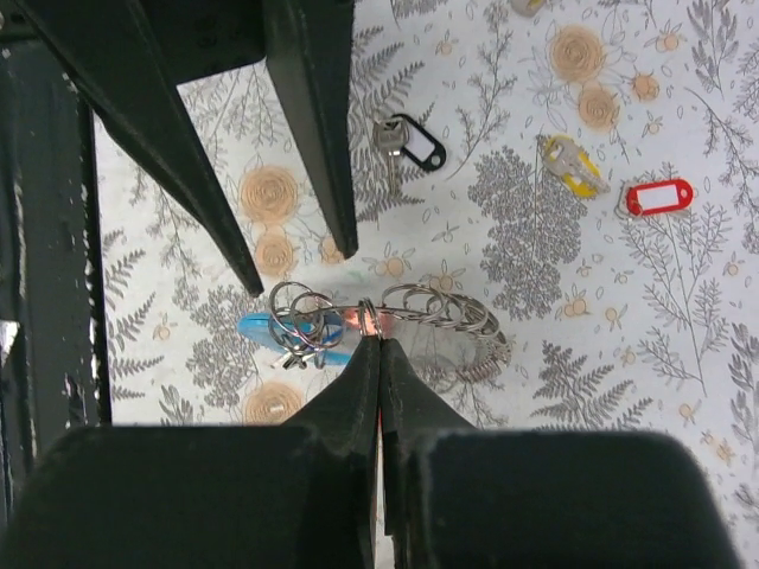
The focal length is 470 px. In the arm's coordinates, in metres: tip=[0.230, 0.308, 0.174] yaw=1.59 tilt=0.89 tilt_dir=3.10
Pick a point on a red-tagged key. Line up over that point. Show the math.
Red-tagged key: at (668, 196)
Going straight down, the gripper lands at: (368, 320)
Error right in the picture: about 0.213 m
Error up in the picture: about 0.087 m
Picture right, in the arm's axes = (cos(yaw), sin(yaw)) = (cos(1.59), sin(1.59)) = (-0.019, 1.000)
Picture up, in the arm's axes = (-sin(yaw), cos(yaw)) = (-1.000, -0.019)
Move = error right * picture right + error up * picture up = 0.213 * (-0.019, 1.000) + 0.087 * (-1.000, -0.019) = (-0.091, 0.211) m
Target = tip + move = (0.230, 0.308) + (-0.091, 0.211) = (0.139, 0.519) m
Distance to move = sqrt((-0.091)^2 + 0.211^2) = 0.230 m
Already lined up (within 0.02 m)? 0.230 >= 0.02, so no
